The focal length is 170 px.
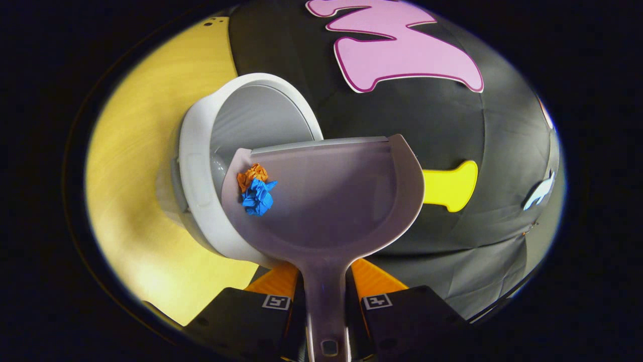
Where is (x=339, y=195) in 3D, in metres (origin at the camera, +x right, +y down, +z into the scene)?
(0.018, 0.013, 0.171)

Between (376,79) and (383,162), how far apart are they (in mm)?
193

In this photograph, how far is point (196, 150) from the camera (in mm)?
58

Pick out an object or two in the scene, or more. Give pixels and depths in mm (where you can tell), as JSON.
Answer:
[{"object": "white garbage bin", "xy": [200, 171]}, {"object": "orange paper scrap", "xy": [251, 175], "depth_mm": 175}, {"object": "blue paper scrap", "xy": [257, 196], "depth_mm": 163}, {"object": "dustpan", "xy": [326, 201], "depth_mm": 171}]

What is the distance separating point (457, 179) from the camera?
0.894 ft

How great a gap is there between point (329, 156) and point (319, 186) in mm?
42

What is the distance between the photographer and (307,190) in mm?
178

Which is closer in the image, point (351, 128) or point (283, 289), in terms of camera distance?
point (283, 289)

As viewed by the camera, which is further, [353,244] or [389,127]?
[389,127]

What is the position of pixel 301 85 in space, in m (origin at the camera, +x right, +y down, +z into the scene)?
(-0.045, -0.239, 0.277)

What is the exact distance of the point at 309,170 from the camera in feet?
0.60

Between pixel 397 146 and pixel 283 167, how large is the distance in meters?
0.14

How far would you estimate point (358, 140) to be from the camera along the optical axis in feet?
0.60

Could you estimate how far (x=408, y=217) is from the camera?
0.13m

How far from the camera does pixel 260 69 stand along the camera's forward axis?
27.1 centimetres

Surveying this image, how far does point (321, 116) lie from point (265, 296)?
34.1cm

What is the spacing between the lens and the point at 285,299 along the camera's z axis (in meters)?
0.06

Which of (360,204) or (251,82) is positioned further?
(360,204)
